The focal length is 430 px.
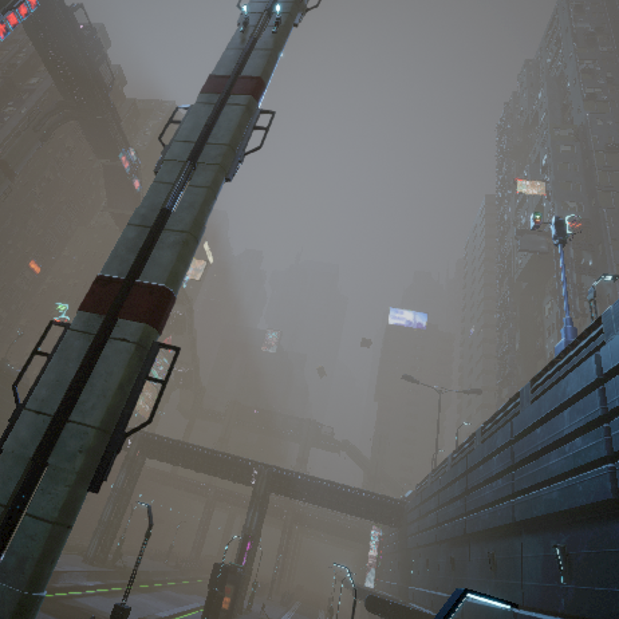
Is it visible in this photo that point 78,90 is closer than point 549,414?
No

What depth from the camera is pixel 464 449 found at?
2507 centimetres

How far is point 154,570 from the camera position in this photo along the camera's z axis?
49.0m

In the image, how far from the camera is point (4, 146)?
44721 millimetres

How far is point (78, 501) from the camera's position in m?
8.21

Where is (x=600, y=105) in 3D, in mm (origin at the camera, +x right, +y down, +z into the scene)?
(33640, -24140, 53752)

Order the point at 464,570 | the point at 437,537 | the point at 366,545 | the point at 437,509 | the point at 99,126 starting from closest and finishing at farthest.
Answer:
the point at 464,570 → the point at 437,537 → the point at 437,509 → the point at 99,126 → the point at 366,545

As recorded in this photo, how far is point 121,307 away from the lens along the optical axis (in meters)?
10.1

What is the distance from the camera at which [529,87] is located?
72610mm

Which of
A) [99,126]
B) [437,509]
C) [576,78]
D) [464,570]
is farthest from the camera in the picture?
[576,78]

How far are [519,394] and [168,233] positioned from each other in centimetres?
1507

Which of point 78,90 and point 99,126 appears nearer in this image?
point 78,90

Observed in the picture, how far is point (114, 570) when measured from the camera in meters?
39.5

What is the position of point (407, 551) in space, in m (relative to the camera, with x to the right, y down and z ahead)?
(7.42, 18.91, 35.47)

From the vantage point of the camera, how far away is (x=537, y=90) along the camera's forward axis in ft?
236

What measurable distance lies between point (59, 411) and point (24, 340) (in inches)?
2443

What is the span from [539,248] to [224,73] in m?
42.9

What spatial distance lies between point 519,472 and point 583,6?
247 ft

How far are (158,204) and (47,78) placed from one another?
183ft

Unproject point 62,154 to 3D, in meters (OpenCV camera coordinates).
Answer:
(-33.73, -21.09, 54.04)

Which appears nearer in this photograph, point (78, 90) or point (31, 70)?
point (78, 90)

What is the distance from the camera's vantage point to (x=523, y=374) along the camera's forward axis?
179ft

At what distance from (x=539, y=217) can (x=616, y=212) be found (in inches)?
1269
